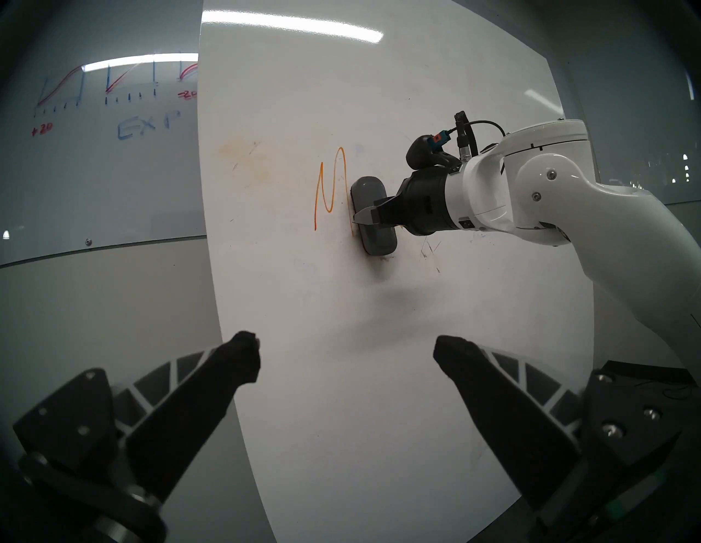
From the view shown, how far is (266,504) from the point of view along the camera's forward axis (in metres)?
0.343

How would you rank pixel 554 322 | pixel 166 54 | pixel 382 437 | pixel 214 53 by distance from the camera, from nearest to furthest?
pixel 214 53 < pixel 382 437 < pixel 166 54 < pixel 554 322

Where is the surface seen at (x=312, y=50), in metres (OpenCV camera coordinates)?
(-0.061, -0.371, 0.403)

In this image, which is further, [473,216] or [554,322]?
[554,322]

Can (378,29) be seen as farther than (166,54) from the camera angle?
No

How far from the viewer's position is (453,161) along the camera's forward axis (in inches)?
11.16

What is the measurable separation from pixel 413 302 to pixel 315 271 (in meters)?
0.196

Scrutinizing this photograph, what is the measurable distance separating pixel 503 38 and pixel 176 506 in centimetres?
159.3

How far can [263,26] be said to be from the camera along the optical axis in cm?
36.5

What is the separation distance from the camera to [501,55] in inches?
25.67

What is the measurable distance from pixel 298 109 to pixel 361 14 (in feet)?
0.932

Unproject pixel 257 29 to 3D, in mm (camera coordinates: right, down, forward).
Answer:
(-146, -388, 361)

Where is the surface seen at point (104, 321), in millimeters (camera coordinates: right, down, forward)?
(-520, 109, 486)

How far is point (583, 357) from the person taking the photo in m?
0.807

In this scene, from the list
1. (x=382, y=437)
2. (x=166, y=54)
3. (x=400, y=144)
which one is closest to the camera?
(x=382, y=437)

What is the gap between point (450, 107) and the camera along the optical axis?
0.540 m

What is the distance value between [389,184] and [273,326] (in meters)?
0.306

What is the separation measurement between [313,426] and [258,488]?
0.122 metres

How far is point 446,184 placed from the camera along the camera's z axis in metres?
0.272

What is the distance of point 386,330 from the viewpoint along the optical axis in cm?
45.2

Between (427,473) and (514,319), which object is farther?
(514,319)

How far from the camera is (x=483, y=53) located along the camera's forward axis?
60.9 centimetres

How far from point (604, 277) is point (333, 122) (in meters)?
0.413
